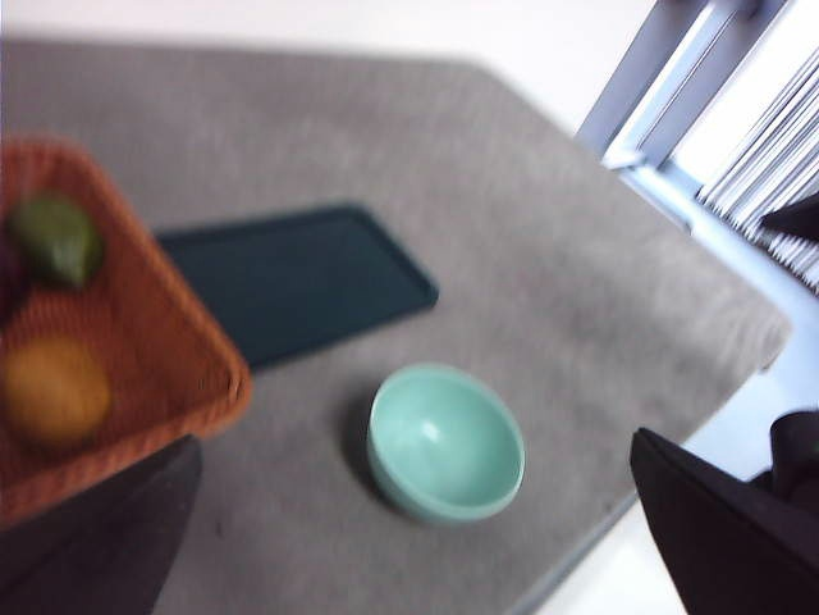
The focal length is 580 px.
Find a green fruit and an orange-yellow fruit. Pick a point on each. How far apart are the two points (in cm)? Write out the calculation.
Green fruit: pixel (60, 244), depth ≈ 39.5 cm
Orange-yellow fruit: pixel (55, 387), depth ≈ 33.1 cm
Offset in the image plane ≈ 9.6 cm
Depth offset = 39.5 - 33.1 = 6.4 cm
Distance = √(offset in the image plane² + depth offset²) = √(9.6² + 6.4²) = 11.5 cm
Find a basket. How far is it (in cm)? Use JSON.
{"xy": [177, 374], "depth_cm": 39.6}
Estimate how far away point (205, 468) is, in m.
0.389
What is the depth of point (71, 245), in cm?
39.9
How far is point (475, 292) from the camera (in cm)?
64.0
